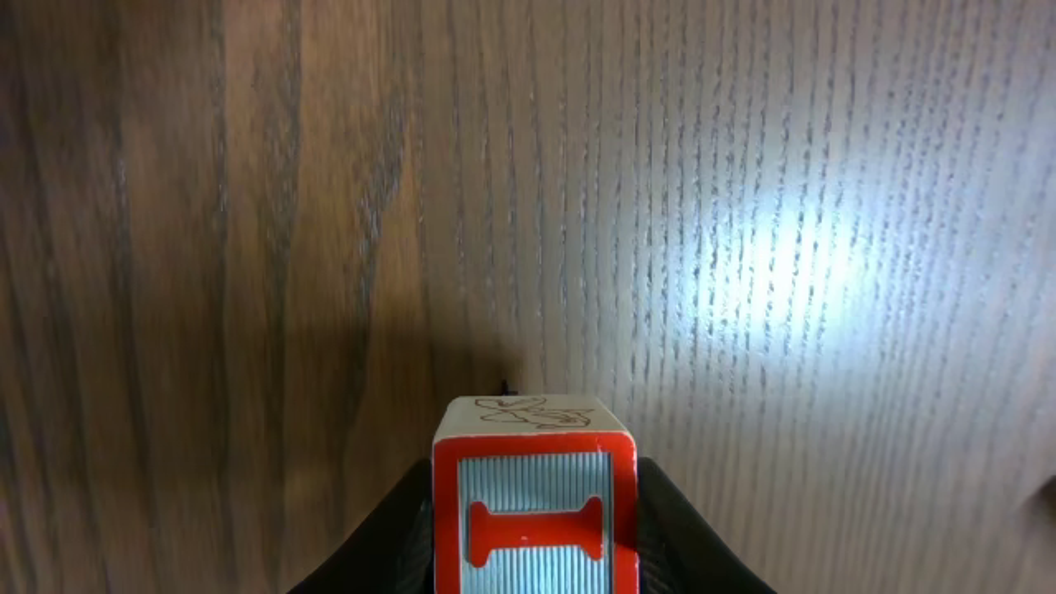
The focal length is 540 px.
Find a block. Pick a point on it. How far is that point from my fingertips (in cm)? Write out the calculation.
Where the fingertips would meet: pixel (526, 487), depth ≈ 9.5 cm
Block: pixel (533, 452), depth ≈ 7.6 cm
Forward = object depth − fingertip depth = 7.6 − 9.5 = -1.9 cm
Right of the fingertips ≈ 0.1 cm
Down from the fingertips ≈ -1.2 cm
Total distance = √(forward² + right² + down²) = √((-1.9)² + 0.1² + (-1.2)²) = 2.2 cm
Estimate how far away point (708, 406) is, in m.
0.13
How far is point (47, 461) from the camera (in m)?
0.11
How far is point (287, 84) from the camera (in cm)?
10.4
